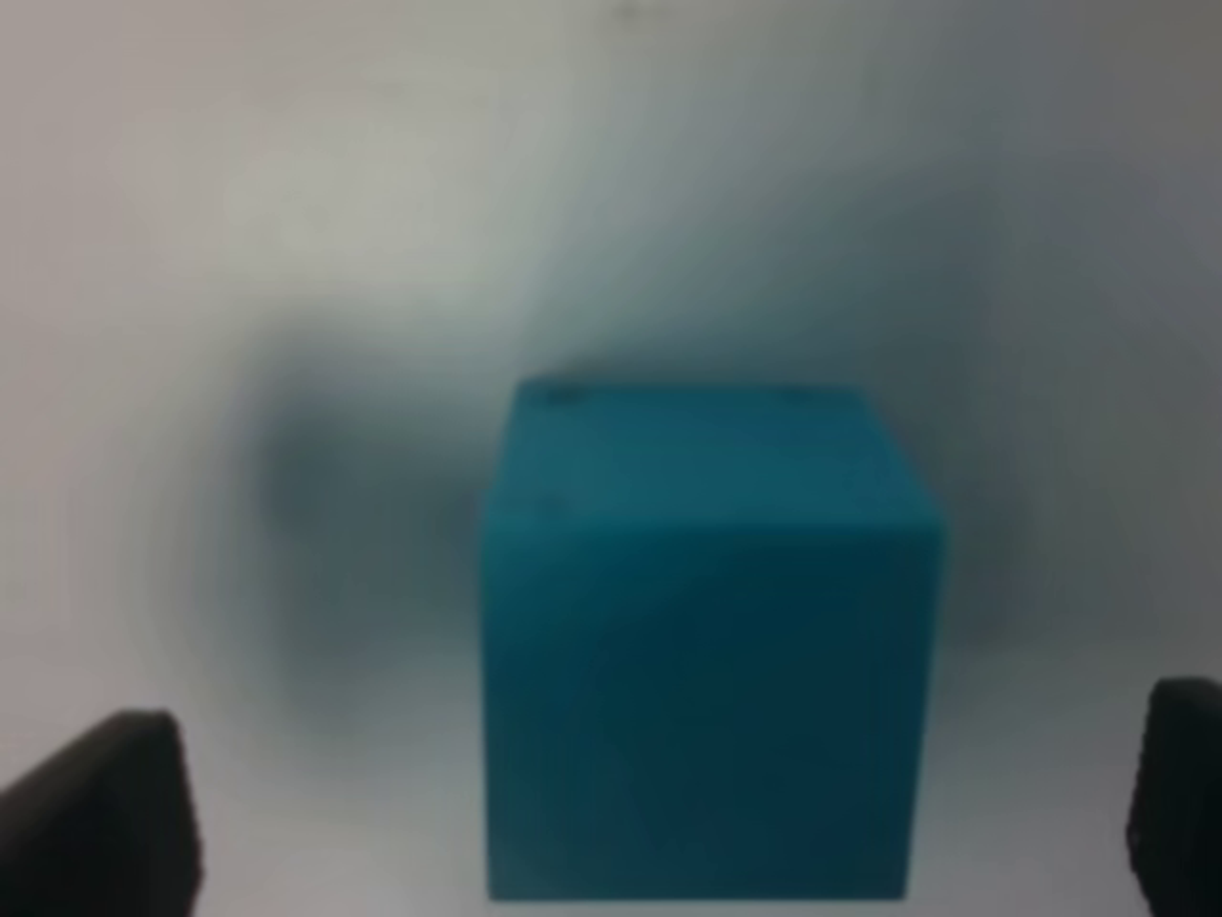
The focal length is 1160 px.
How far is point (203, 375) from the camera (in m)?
0.123
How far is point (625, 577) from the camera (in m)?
0.100
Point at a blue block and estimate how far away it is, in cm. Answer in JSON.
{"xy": [711, 558], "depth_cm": 10.0}
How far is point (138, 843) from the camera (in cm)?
10.7
